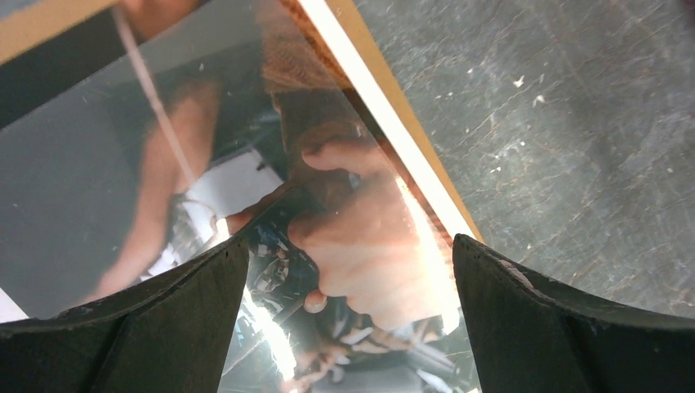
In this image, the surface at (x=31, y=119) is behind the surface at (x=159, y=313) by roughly 14 centimetres.
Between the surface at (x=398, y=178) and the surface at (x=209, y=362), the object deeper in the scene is the surface at (x=398, y=178).
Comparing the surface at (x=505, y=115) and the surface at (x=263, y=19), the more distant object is the surface at (x=505, y=115).
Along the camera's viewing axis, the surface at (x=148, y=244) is 24 centimetres out.
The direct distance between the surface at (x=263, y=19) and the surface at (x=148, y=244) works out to 18 centimetres.
